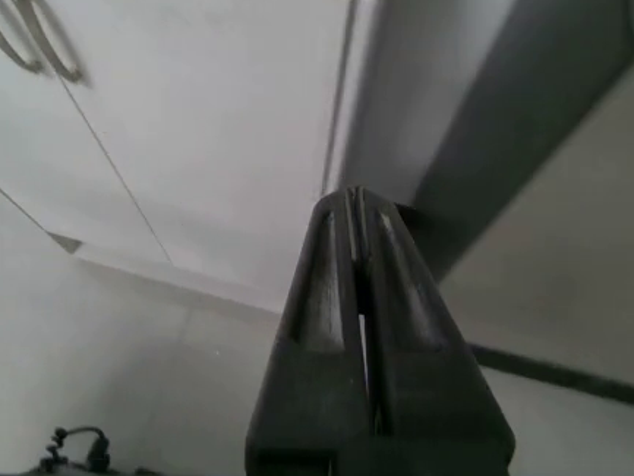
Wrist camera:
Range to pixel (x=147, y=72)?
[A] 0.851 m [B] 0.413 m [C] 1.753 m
B
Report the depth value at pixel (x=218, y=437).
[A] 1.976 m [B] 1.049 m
B
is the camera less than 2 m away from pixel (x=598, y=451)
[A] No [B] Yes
B
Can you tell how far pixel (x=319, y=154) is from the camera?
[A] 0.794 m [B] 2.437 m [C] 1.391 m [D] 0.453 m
D
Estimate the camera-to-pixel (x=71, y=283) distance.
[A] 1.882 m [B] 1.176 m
B
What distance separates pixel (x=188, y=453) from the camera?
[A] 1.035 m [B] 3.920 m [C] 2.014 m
A
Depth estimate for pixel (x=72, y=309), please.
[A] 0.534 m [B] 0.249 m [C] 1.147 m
C
